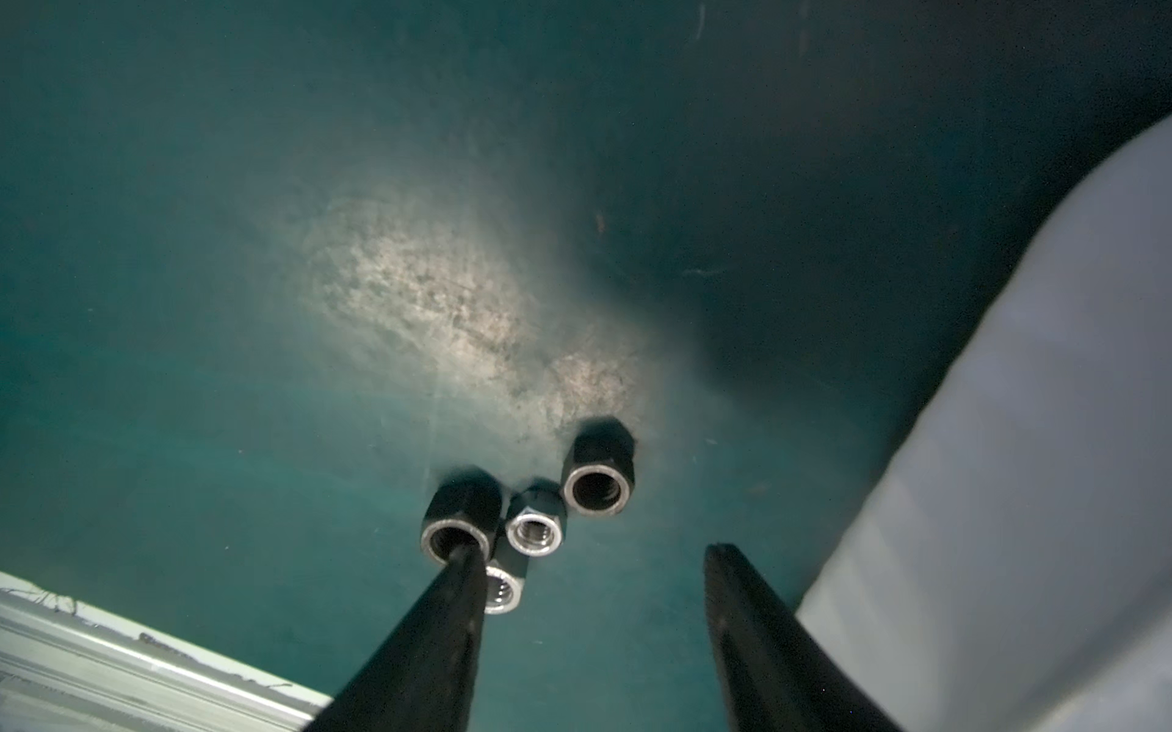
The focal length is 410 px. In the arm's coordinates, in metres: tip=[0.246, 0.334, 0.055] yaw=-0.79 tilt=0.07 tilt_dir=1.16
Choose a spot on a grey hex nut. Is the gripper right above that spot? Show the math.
Grey hex nut: at (600, 461)
Spot straight below the gripper: (588, 485)
Offset right in the image: about 0.003 m
Offset up in the image: about 0.009 m
Image right, in the arm's axes = (cos(yaw), sin(yaw)) = (cos(-0.79), sin(-0.79)) = (0.704, -0.710)
Image up, in the arm's axes = (-sin(yaw), cos(yaw)) = (0.710, 0.704)
Move = offset right * image right + offset up * image up = 0.003 * (0.704, -0.710) + 0.009 * (0.710, 0.704) = (0.009, 0.004) m
Goal = tip + move = (0.246, 0.334) + (0.009, 0.004) = (0.255, 0.338) m
Length of the move = sqrt(0.009^2 + 0.004^2) = 0.010 m
Lined up (within 0.02 m)? 0.010 < 0.02, so yes
